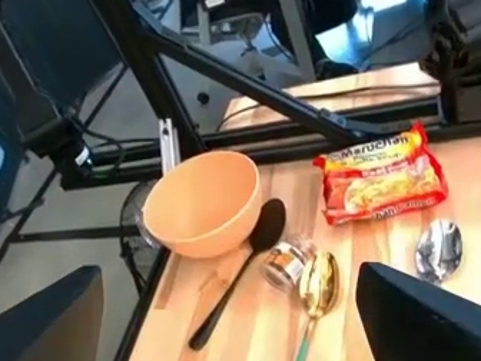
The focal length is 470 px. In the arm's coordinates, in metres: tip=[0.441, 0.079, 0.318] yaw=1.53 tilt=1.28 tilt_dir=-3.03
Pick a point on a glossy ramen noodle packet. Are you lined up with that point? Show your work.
Glossy ramen noodle packet: at (385, 179)
Where the gripper would land if lowered straight down: below the image
Gap right in the image: about 0.082 m
Gap up in the image: about 0.343 m
Image right, in the arm's axes = (cos(yaw), sin(yaw)) = (cos(1.53), sin(1.53)) = (0.041, 0.999)
Image up, in the arm's axes = (-sin(yaw), cos(yaw)) = (-0.999, 0.041)
Move = gap right * image right + gap up * image up = 0.082 * (0.041, 0.999) + 0.343 * (-0.999, 0.041) = (-0.339, 0.096) m
Goal = tip + move = (0.441, 0.079) + (-0.339, 0.096) = (0.102, 0.175) m
Length of the move = sqrt((-0.339)^2 + 0.096^2) = 0.352 m
Lined up (within 0.02 m)? 0.352 >= 0.02, so no
